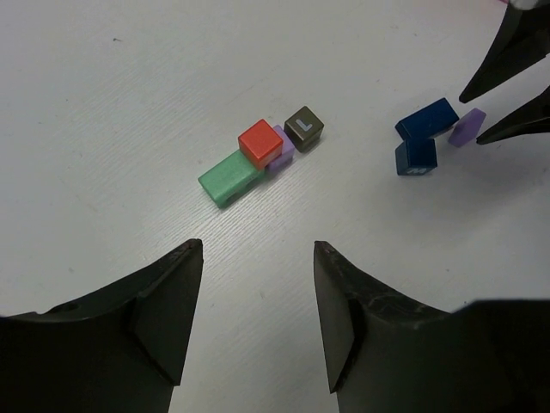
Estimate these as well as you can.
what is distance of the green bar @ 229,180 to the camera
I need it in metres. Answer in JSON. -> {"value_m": 0.322}
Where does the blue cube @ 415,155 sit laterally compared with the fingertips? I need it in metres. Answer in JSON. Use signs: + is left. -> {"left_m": -0.149}
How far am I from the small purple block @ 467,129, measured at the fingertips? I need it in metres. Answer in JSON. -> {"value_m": 0.295}
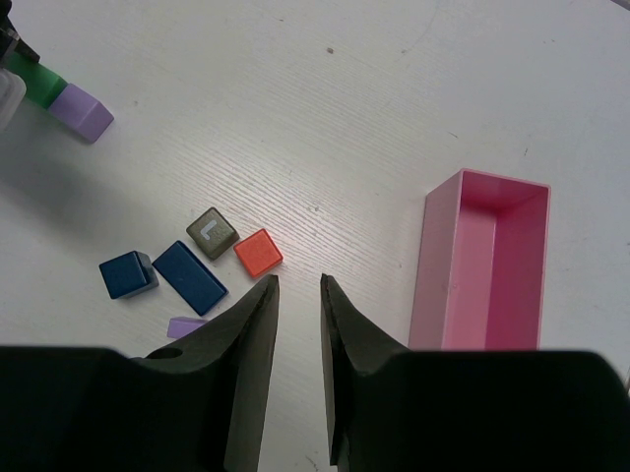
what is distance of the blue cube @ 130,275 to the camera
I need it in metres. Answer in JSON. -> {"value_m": 0.295}
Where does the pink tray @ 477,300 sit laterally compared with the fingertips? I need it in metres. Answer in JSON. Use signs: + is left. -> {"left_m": -0.153}
